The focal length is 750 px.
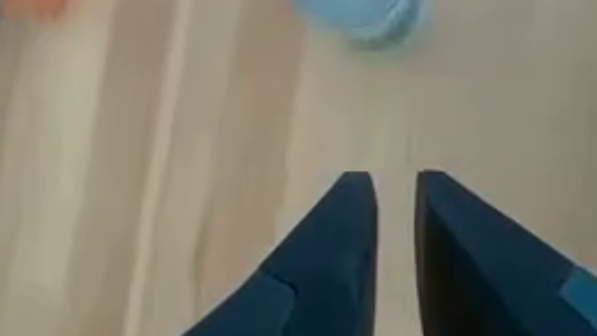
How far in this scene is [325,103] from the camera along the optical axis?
47.1cm

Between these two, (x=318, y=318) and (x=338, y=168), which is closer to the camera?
(x=318, y=318)

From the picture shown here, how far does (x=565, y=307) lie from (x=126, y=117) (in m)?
0.468

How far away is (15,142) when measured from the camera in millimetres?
537

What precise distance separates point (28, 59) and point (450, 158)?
1.009ft

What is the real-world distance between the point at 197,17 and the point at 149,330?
206 mm

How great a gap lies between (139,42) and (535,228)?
0.285 meters

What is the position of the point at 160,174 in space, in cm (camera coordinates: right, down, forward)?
(-9.1, 0.3, 50.1)

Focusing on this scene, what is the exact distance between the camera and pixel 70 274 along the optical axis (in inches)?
20.34

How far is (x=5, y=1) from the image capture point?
0.494 metres

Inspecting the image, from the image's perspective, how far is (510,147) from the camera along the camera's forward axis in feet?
1.431

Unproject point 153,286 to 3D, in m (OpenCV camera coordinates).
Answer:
(-0.093, 0.075, 0.498)

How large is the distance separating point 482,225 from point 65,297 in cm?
47.0

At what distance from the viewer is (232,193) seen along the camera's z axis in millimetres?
486

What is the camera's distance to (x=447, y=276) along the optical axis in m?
0.086

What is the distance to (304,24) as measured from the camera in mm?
478

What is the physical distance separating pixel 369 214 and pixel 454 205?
12 millimetres

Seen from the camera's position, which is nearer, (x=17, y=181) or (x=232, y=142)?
(x=232, y=142)

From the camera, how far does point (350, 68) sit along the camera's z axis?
1.534ft

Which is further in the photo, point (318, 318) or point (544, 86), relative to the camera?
point (544, 86)

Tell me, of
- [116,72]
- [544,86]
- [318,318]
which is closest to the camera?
[318,318]

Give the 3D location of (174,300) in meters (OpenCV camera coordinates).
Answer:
(-0.079, 0.082, 0.493)

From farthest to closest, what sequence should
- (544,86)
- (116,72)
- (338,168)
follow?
1. (116,72)
2. (338,168)
3. (544,86)
